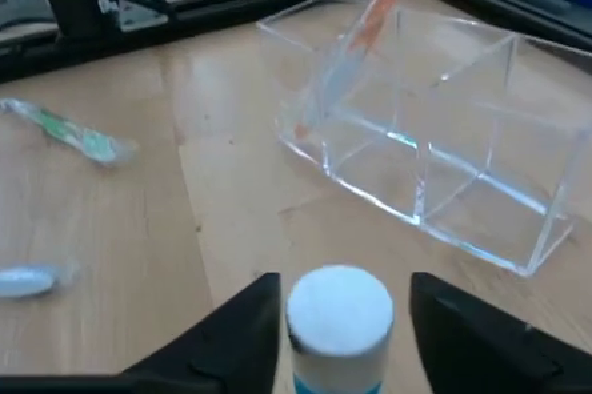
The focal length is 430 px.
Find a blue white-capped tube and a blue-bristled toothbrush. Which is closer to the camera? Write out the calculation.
Blue white-capped tube: pixel (338, 304), depth ≈ 8.9 cm
Blue-bristled toothbrush: pixel (22, 281), depth ≈ 21.8 cm
Comparison: 8.9 < 21.8
Closer: blue white-capped tube
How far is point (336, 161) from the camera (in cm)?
27.4
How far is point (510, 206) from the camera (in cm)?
22.8
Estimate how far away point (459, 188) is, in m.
0.24
